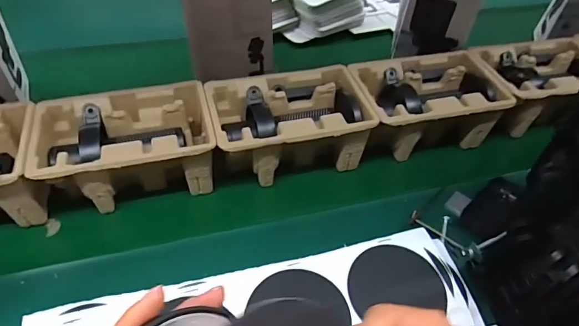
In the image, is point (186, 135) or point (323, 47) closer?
point (186, 135)

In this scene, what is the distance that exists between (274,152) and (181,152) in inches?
5.01

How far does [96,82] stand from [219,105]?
33.5 cm

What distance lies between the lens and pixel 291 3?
0.888 m

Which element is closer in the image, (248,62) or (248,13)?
(248,13)

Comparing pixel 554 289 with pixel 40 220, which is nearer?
pixel 554 289

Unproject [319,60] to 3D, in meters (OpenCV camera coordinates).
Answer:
(0.068, -0.230, 0.925)

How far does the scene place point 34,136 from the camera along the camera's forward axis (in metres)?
0.519

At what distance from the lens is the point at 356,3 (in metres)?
0.882

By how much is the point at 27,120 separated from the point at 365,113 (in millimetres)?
450

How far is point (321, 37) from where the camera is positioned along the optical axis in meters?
0.890

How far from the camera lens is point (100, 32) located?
3.624 ft

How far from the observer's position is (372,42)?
0.909m

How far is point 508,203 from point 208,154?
432mm

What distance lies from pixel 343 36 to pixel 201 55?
1.153ft

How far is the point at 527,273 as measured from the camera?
1.369 ft

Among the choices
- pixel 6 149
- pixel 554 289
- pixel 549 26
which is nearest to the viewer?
pixel 554 289

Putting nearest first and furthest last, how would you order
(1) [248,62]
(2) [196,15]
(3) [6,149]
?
(3) [6,149] < (2) [196,15] < (1) [248,62]

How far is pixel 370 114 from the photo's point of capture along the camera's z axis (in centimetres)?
58.3

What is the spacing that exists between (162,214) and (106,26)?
715mm

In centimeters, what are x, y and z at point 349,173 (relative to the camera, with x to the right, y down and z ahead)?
(9.5, 1.6, 64.8)

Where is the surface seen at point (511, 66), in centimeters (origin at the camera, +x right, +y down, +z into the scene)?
(38.5, -16.8, 71.3)

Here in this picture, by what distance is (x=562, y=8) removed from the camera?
2.690ft
